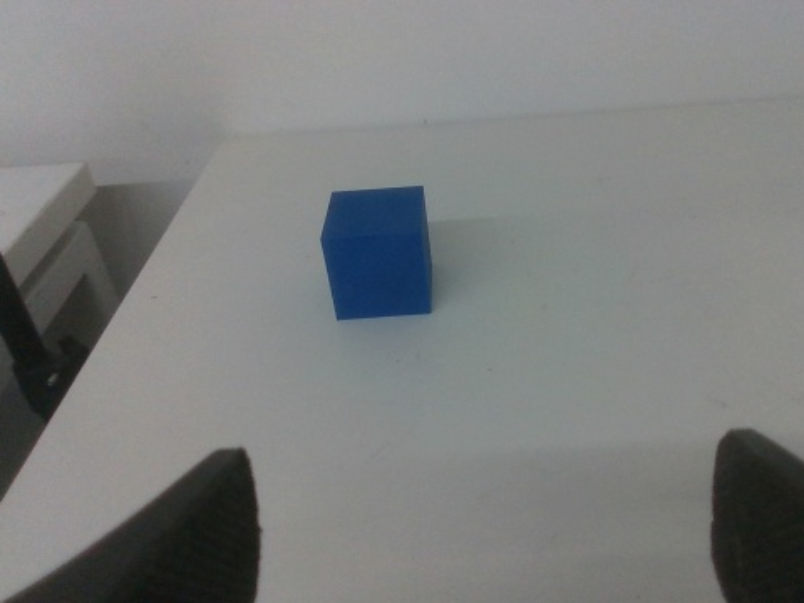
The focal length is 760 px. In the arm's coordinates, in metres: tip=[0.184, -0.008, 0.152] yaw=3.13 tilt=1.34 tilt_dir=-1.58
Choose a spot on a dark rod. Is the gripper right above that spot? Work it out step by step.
Dark rod: at (20, 335)
Where the gripper would land: below the picture
Error right in the picture ≈ -0.246 m
Error up in the picture ≈ 0.246 m
Picture right, in the arm's axes = (cos(yaw), sin(yaw)) = (cos(3.13), sin(3.13)) = (-1.000, 0.012)
Picture up, in the arm's axes = (-sin(yaw), cos(yaw)) = (-0.012, -1.000)
Move = error right × picture right + error up × picture up = -0.246 × (-1.000, 0.012) + 0.246 × (-0.012, -1.000) = (0.243, -0.249) m
Target = tip + move = (0.184, -0.008) + (0.243, -0.249) = (0.427, -0.257) m
Distance to move = √(0.243² + (-0.249)²) = 0.348 m
Lined up (within 0.02 m)? 0.348 ≥ 0.02, so no
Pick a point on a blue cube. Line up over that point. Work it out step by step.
Blue cube: at (374, 237)
Where the gripper would land: below the picture
Error right in the picture ≈ -0.050 m
Error up in the picture ≈ 0.239 m
Picture right, in the arm's axes = (cos(yaw), sin(yaw)) = (cos(3.13), sin(3.13)) = (-1.000, 0.012)
Picture up, in the arm's axes = (-sin(yaw), cos(yaw)) = (-0.012, -1.000)
Move = error right × picture right + error up × picture up = -0.050 × (-1.000, 0.012) + 0.239 × (-0.012, -1.000) = (0.047, -0.240) m
Target = tip + move = (0.184, -0.008) + (0.047, -0.240) = (0.231, -0.248) m
Distance to move = √(0.047² + (-0.240)²) = 0.245 m
Lined up to begin with (within 0.02 m)? 0.245 ≥ 0.02, so no
